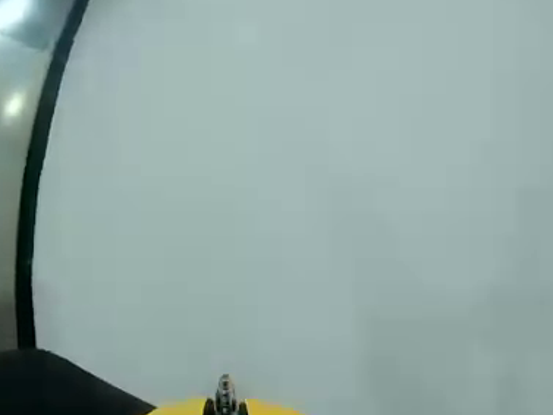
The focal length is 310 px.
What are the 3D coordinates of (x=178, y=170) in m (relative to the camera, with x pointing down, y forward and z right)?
(-0.067, 0.519, -0.168)

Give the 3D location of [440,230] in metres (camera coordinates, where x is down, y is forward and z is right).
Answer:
(0.022, 0.358, 0.211)

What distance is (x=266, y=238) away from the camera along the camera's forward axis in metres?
0.441

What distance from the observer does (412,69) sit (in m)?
0.400

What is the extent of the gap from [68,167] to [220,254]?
523 mm

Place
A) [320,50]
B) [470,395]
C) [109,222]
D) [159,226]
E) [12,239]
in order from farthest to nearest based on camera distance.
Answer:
[12,239] → [109,222] → [159,226] → [320,50] → [470,395]

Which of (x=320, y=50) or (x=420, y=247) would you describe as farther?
(x=320, y=50)

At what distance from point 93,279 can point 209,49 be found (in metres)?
0.536

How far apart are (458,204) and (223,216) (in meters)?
0.339

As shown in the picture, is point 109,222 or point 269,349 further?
point 109,222

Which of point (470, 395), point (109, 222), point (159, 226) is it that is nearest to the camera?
point (470, 395)

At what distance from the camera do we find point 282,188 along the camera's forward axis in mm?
445

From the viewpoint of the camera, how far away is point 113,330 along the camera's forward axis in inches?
20.72

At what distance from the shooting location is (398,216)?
0.381 m

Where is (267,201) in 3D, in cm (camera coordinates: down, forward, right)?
(-0.9, 45.0, -1.3)

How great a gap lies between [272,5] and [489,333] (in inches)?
25.17

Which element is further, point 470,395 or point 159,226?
point 159,226

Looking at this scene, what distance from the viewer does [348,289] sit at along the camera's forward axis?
388 millimetres

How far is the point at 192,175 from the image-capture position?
19.95 inches

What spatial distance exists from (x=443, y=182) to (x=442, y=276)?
119 mm

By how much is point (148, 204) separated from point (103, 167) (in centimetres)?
18.3

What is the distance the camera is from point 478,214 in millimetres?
341

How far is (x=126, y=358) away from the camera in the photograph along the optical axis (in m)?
0.504
